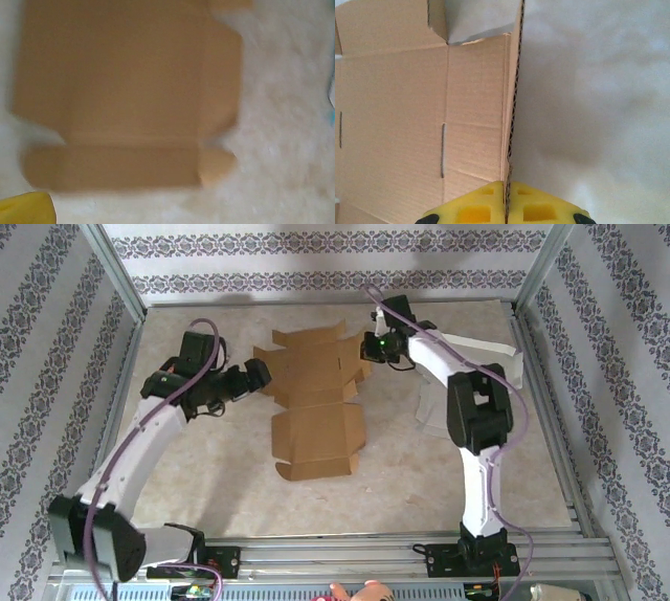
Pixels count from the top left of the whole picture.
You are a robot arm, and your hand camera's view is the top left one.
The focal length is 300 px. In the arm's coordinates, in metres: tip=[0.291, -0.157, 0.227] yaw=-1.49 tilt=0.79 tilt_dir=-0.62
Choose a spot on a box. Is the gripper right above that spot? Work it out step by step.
Box: at (122, 74)
Spot straight below the gripper: (75, 159)
Gap right in the image ≈ 0.040 m
Gap up in the image ≈ 0.082 m
Image right, in the arm's axes = (cos(yaw), sin(yaw)) = (cos(-1.49), sin(-1.49)) = (0.081, -0.997)
Image up, in the arm's axes = (-sin(yaw), cos(yaw)) = (0.997, 0.081)
Move = gap right × image right + gap up × image up = 0.040 × (0.081, -0.997) + 0.082 × (0.997, 0.081) = (0.085, -0.033) m
Target = tip + move = (0.291, -0.157) + (0.085, -0.033) = (0.376, -0.190) m
Distance to move = √(0.085² + (-0.033)²) = 0.091 m
Lined up (within 0.02 m)? 0.091 ≥ 0.02, so no
